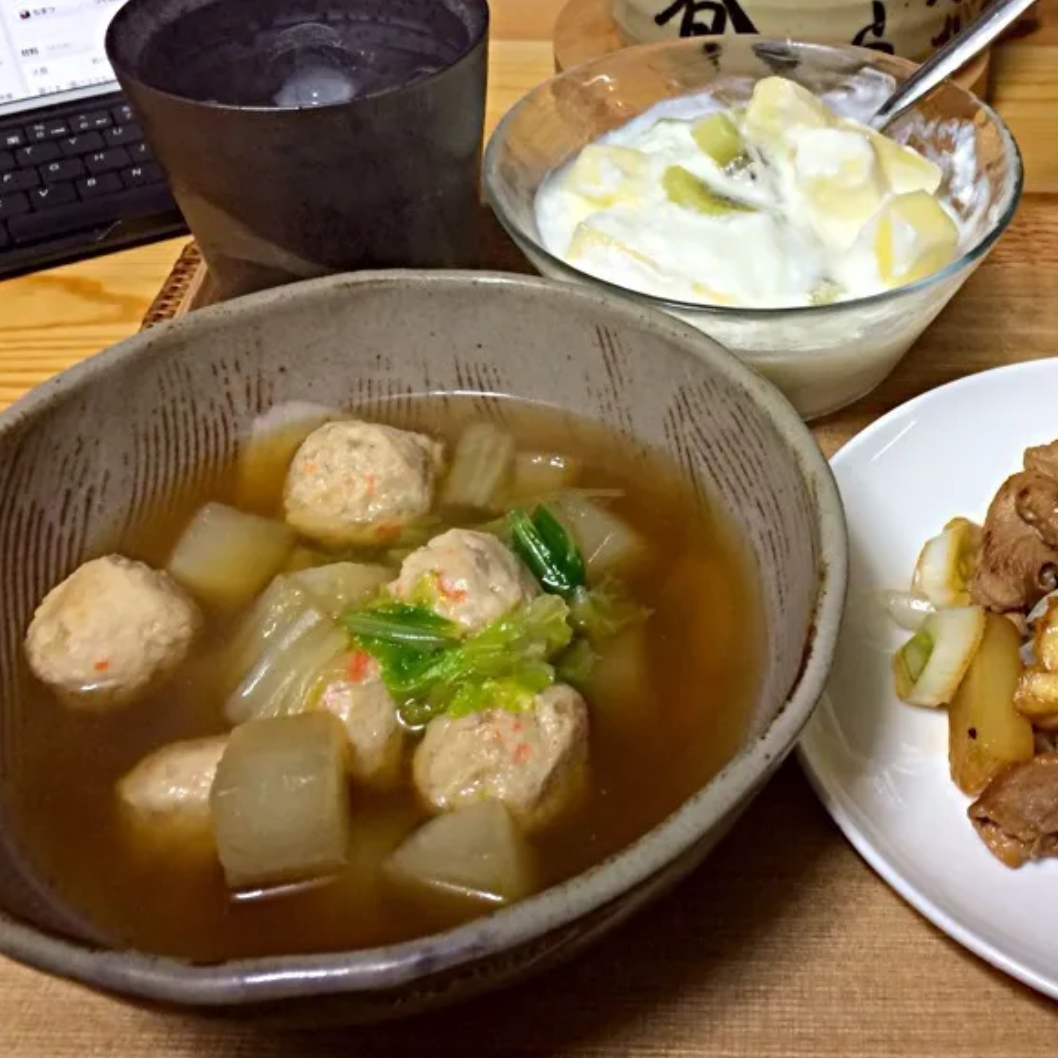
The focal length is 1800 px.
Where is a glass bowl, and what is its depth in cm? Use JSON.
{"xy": [728, 73], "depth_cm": 45.9}
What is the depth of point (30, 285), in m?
0.445
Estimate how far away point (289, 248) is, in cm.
39.8
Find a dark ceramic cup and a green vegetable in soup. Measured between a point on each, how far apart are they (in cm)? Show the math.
Dark ceramic cup: at (314, 110), depth ≈ 37.3 cm
Green vegetable in soup: at (460, 661), depth ≈ 32.1 cm
Gap across the image ≈ 11.4 cm
Depth gap = 37.3 - 32.1 = 5.2 cm
Total distance = √(gap across the image² + depth gap²) = √(11.4² + 5.2²) = 12.5 cm
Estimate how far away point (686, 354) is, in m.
0.344
